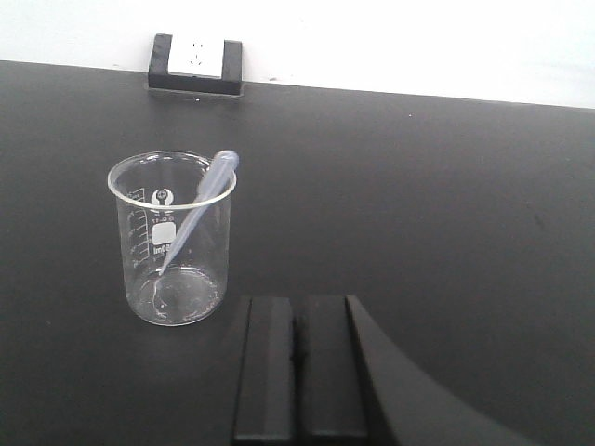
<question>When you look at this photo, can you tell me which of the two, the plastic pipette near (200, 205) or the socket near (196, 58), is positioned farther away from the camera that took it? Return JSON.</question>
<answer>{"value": "socket"}</answer>
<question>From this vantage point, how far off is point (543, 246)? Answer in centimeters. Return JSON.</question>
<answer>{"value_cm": 43.7}</answer>
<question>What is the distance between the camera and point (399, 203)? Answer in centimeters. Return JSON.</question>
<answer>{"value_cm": 48.0}</answer>
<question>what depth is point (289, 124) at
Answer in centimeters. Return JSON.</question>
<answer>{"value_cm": 65.8}</answer>
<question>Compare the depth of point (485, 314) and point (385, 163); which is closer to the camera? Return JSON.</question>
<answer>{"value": "point (485, 314)"}</answer>
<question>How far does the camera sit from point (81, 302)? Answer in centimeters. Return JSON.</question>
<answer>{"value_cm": 31.3}</answer>
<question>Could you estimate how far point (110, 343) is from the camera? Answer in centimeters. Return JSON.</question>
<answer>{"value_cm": 28.5}</answer>
